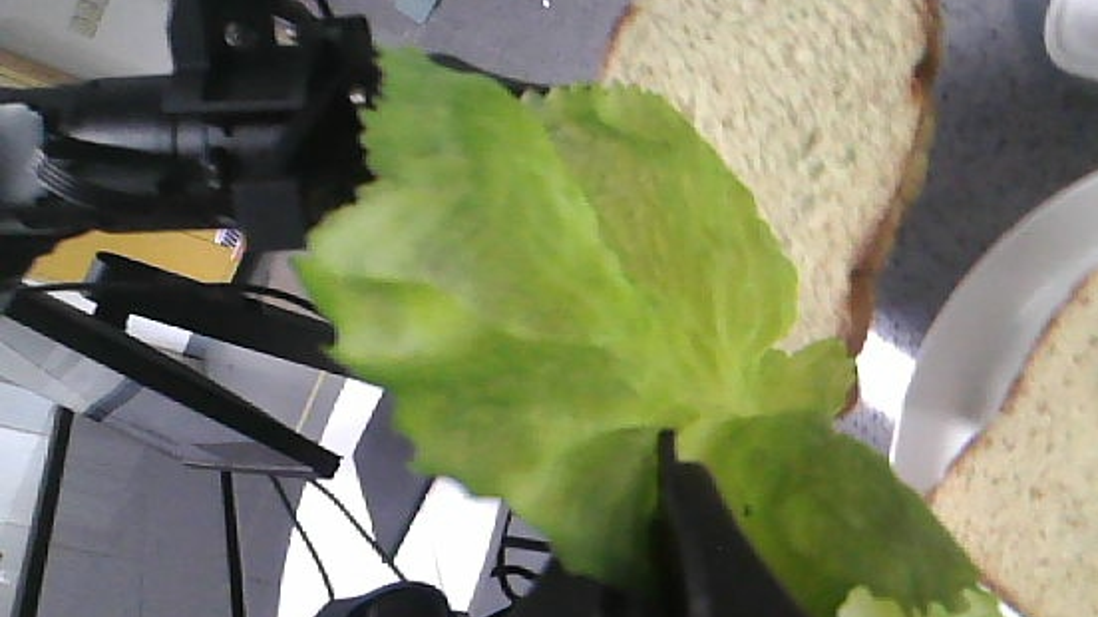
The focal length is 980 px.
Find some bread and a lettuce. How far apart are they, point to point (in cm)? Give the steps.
Bread: pixel (788, 32), depth ≈ 29.5 cm
Lettuce: pixel (553, 273), depth ≈ 10.9 cm
Offset across the image ≈ 9.2 cm
Depth offset = 29.5 - 10.9 = 18.6 cm
Distance = √(offset across the image² + depth offset²) = √(9.2² + 18.6²) = 20.8 cm
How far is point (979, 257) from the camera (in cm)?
34.7
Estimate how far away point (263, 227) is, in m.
0.359
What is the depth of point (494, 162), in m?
0.109
